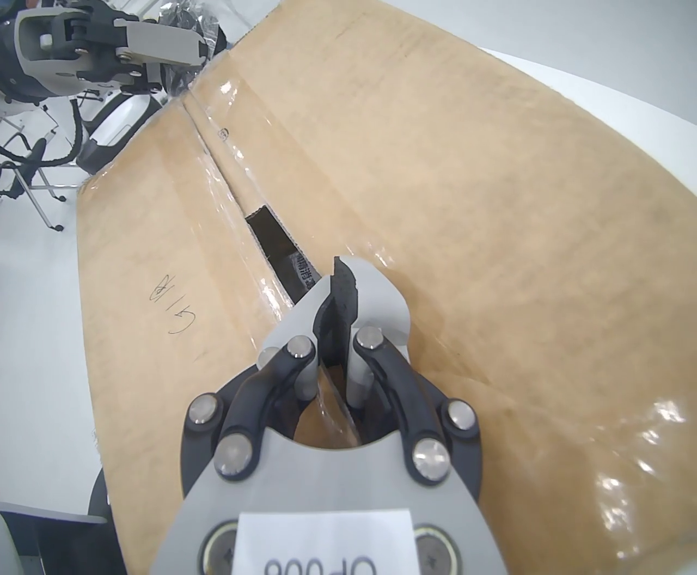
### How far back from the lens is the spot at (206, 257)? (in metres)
0.169 metres.

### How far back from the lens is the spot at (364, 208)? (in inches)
5.7 inches.

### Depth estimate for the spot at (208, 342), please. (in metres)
0.147 metres.

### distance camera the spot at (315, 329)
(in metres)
0.096 metres.

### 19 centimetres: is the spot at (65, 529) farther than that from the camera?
Yes.

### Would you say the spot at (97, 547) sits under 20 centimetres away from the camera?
No.

